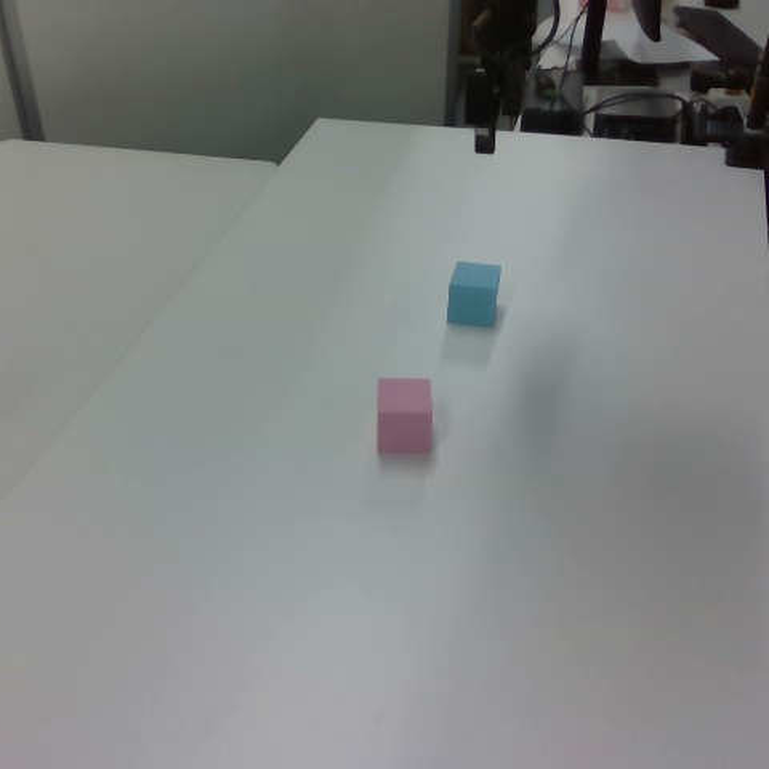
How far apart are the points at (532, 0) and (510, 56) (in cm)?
7.0
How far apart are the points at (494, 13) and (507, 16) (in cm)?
1.3
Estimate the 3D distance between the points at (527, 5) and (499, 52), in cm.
5.2
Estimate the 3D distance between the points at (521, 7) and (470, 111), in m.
0.11
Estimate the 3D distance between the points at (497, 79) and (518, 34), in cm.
5.1
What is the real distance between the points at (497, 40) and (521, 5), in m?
0.04
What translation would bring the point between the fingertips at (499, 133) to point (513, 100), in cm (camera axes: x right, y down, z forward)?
2.0, -4.2, 1.2
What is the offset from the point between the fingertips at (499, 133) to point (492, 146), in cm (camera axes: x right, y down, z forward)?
-1.7, 2.5, -4.2
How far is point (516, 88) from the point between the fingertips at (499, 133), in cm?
5.6
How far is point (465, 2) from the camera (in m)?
1.02
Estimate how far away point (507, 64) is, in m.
1.05
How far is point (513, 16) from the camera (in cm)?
100.1
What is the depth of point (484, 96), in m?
1.03
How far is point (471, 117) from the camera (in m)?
1.05
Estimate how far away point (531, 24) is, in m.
1.02
